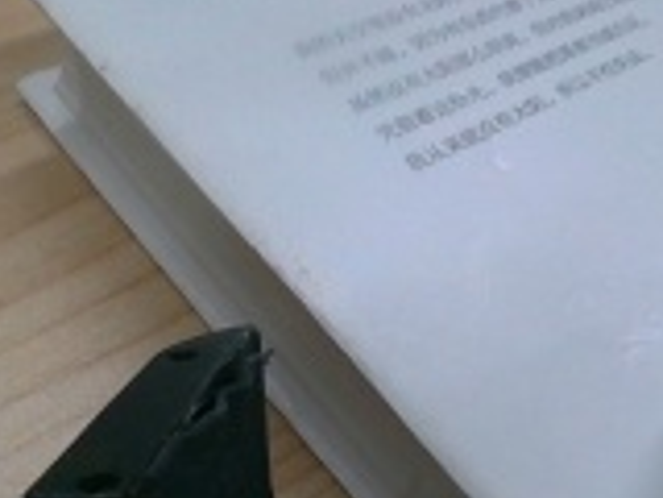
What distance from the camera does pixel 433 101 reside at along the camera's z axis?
0.141 metres

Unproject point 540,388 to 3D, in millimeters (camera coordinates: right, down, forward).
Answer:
(24, 16, 100)

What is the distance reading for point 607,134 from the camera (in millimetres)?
145

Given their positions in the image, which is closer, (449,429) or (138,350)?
(449,429)

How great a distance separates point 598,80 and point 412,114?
0.042 metres

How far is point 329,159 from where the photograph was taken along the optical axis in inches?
4.82

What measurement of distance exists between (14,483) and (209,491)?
0.060 m

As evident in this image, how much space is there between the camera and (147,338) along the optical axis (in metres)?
0.146

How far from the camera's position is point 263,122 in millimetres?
125

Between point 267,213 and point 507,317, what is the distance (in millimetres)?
31

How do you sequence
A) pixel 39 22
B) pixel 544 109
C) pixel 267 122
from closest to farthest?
1. pixel 267 122
2. pixel 544 109
3. pixel 39 22

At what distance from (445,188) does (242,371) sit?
0.046 metres

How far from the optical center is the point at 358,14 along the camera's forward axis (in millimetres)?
154

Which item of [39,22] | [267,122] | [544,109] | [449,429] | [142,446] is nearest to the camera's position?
[142,446]

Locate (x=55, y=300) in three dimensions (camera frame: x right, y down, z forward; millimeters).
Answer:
(-43, 9, 149)

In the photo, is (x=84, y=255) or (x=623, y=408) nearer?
(x=623, y=408)

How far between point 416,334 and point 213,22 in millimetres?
64

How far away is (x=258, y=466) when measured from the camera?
9.3cm

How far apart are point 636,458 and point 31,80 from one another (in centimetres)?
13.3

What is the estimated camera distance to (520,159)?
0.134m

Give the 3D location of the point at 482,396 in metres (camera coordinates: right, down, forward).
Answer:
(0.017, 0.016, 0.097)

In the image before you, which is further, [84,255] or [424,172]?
[84,255]

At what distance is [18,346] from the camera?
0.468 ft
